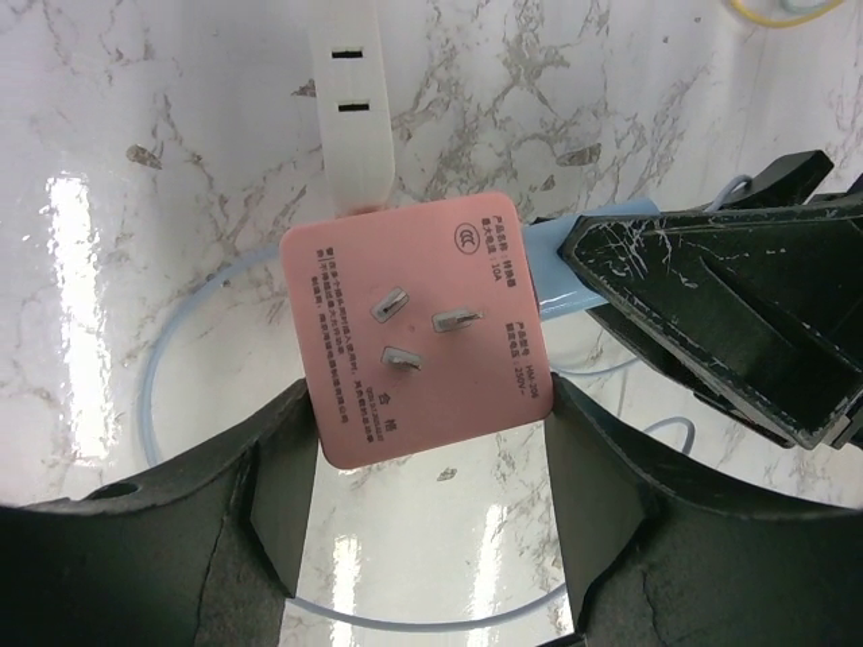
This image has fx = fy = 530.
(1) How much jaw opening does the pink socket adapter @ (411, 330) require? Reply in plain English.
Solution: The true width of the pink socket adapter @ (411, 330) is 5.9 centimetres.
